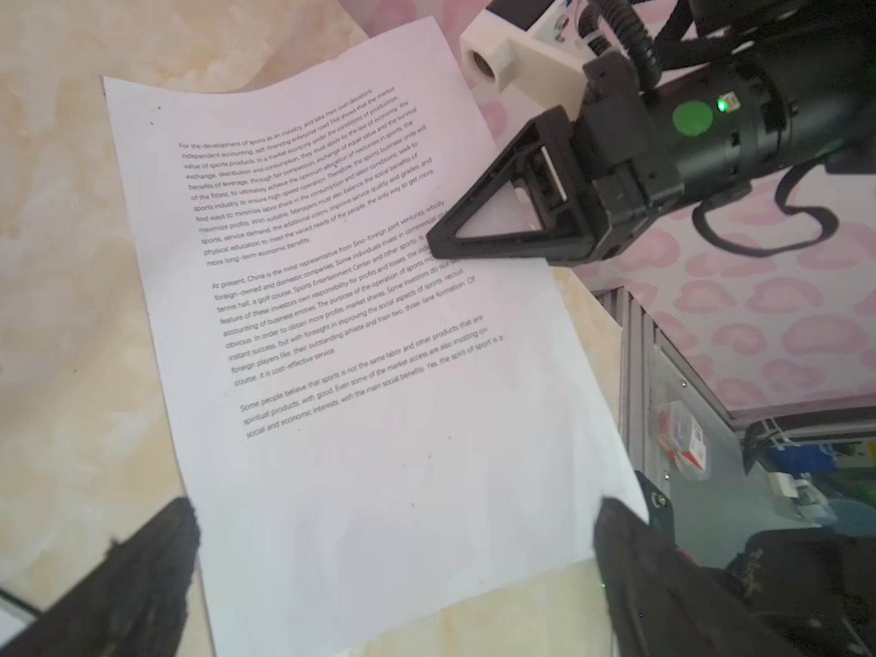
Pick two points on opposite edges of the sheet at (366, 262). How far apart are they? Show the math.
Actual size ≈ 32.3 cm
Endpoints: (327, 63), (436, 609)
Size in pixels = √((436 - 327)² + (609 - 63)²) = 557 px
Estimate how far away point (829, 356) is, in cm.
50.7
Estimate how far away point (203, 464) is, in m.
0.198
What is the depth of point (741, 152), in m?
0.179
